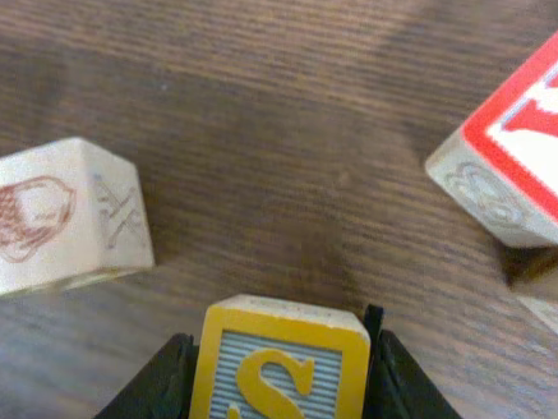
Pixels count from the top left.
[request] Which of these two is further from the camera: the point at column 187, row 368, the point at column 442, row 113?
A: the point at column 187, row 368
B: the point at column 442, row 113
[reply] B: the point at column 442, row 113
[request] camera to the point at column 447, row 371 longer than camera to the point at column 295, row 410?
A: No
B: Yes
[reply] B: Yes
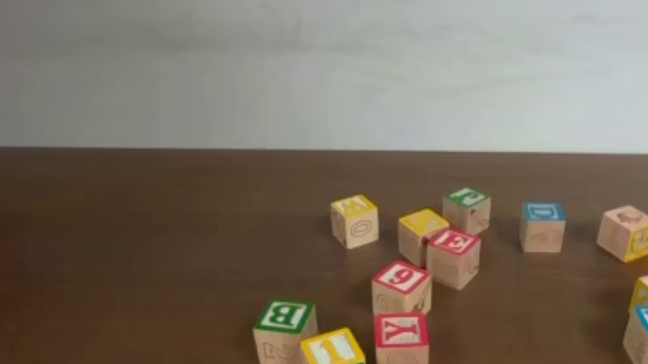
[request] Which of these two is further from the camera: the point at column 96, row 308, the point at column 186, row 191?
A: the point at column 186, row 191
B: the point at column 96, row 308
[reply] A: the point at column 186, row 191
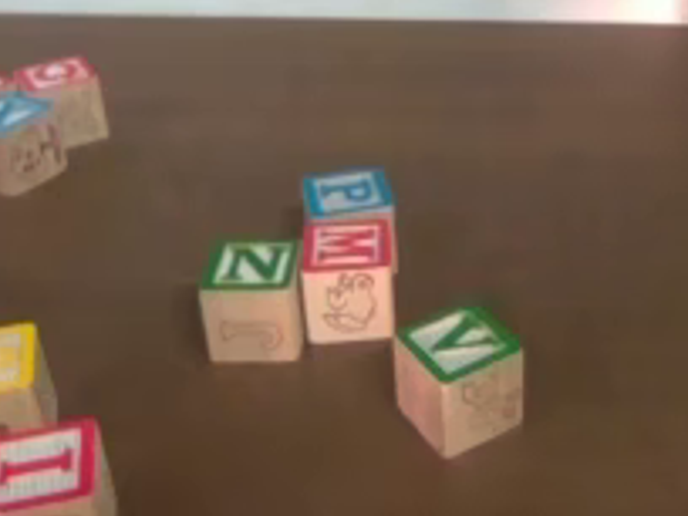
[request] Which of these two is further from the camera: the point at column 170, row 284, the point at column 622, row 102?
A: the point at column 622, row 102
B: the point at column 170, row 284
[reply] A: the point at column 622, row 102
